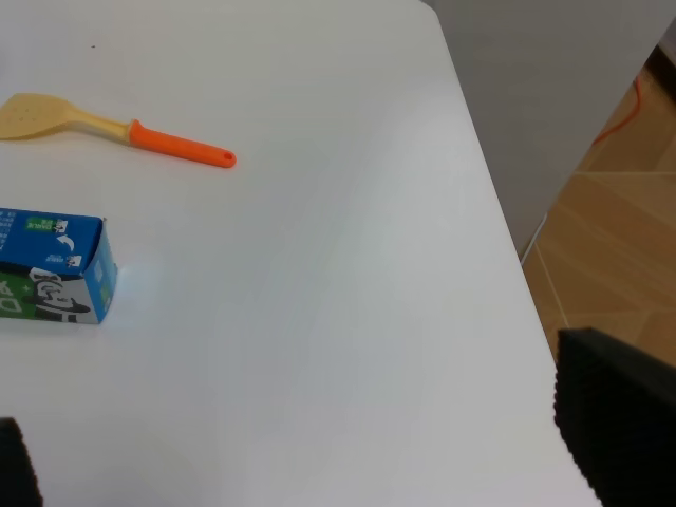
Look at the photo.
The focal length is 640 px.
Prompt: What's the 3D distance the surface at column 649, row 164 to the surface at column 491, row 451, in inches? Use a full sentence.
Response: distance from the surface at column 649, row 164 to the surface at column 491, row 451 is roughly 63.1 in

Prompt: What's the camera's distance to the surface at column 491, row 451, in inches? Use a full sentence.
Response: The surface at column 491, row 451 is at a depth of 15.3 in.

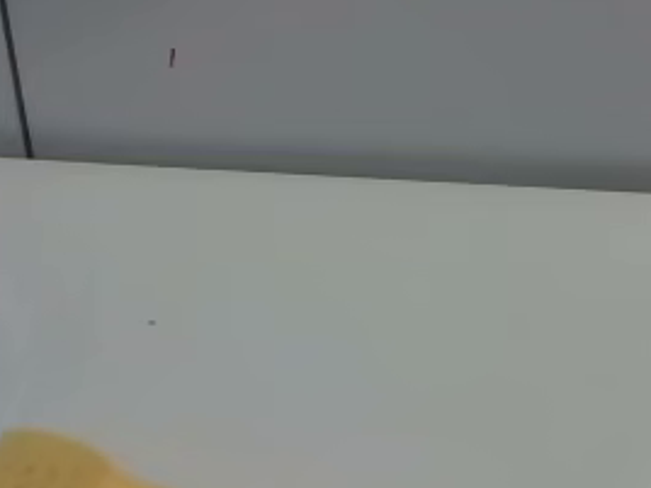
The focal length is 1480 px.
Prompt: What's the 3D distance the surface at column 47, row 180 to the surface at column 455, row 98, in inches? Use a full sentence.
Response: distance from the surface at column 47, row 180 to the surface at column 455, row 98 is roughly 8.1 in

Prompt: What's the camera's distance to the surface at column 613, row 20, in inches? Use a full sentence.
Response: The surface at column 613, row 20 is at a depth of 26.6 in.

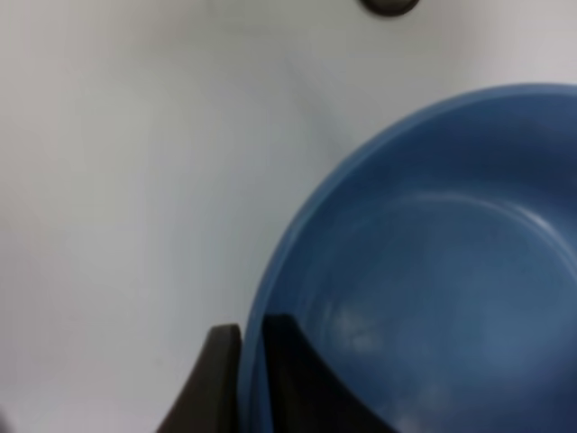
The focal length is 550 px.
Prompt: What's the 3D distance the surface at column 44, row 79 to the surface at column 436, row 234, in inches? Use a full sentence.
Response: distance from the surface at column 44, row 79 to the surface at column 436, row 234 is roughly 8.6 in

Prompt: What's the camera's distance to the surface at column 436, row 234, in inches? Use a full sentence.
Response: The surface at column 436, row 234 is at a depth of 6.3 in.

